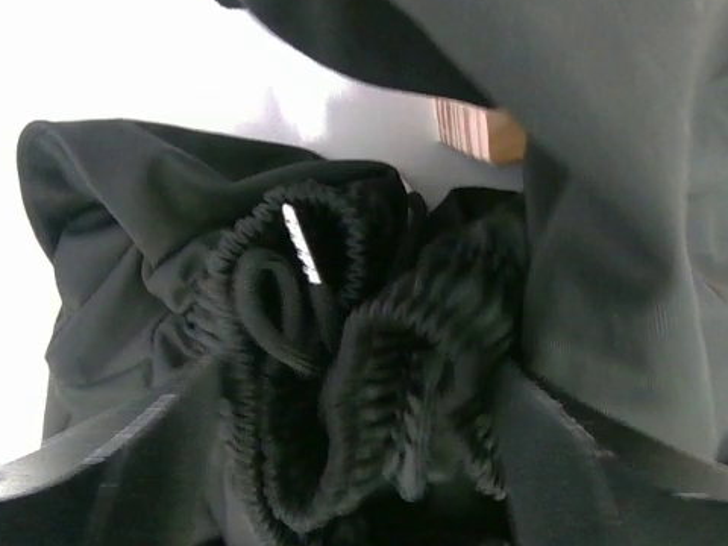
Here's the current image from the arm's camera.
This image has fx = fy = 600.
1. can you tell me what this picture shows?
it's a close-up of dark, crumpled fabric with gathered edges and a drawstring-like cord between the gripper's fingers, on a pale surface.
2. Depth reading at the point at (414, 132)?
The point at (414, 132) lies at roughly 21.6 centimetres from the camera.
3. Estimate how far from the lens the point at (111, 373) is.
Along the camera's viewing axis, the point at (111, 373) is 17.8 centimetres out.
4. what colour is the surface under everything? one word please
white
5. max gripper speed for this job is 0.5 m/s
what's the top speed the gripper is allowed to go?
the gripper can go up to 0.5 m/s.
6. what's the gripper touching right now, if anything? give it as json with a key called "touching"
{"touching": "dark gathered fabric"}
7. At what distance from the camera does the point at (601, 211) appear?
In this image, the depth of the point at (601, 211) is roughly 11.2 centimetres.
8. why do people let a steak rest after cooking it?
resting helps the meat hold onto its juices so less runs out when you cut it.
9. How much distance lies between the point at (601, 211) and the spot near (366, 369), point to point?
The straight-line distance between the point at (601, 211) and the spot near (366, 369) is 5.6 centimetres.
